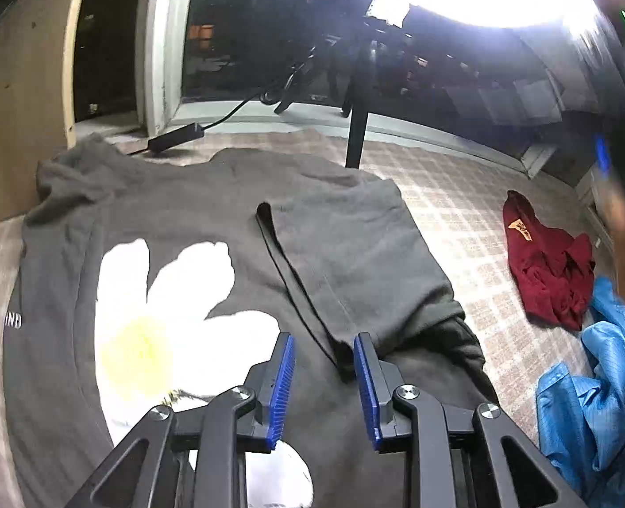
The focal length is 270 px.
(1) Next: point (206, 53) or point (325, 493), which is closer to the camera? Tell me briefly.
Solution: Should be point (325, 493).
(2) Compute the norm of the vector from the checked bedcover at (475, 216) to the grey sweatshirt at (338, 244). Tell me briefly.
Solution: Around 22.3 centimetres, point to point.
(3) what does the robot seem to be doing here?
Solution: folding clothes
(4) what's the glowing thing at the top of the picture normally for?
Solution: lighting up the area
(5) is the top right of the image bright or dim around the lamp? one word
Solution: bright
